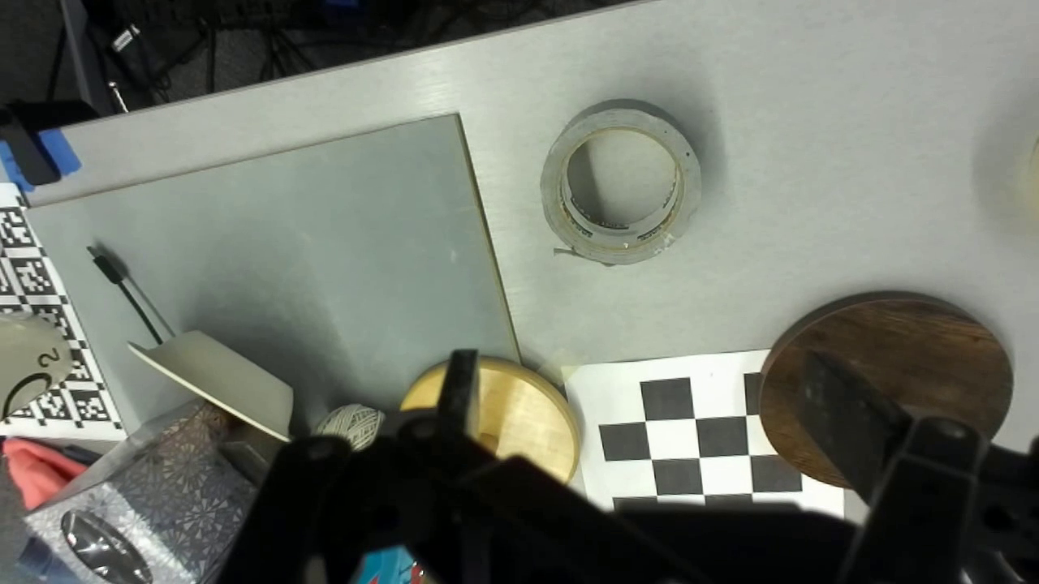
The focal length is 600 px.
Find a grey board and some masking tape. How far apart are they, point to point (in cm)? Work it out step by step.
Grey board: pixel (304, 252), depth ≈ 48.9 cm
Masking tape: pixel (607, 242), depth ≈ 39.6 cm
Offset in the image plane ≈ 23.5 cm
Depth offset = 48.9 - 39.6 = 9.3 cm
Distance = √(offset in the image plane² + depth offset²) = √(23.5² + 9.3²) = 25.3 cm
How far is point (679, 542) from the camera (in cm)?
8.8
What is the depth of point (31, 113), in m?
0.495
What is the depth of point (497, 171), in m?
0.436
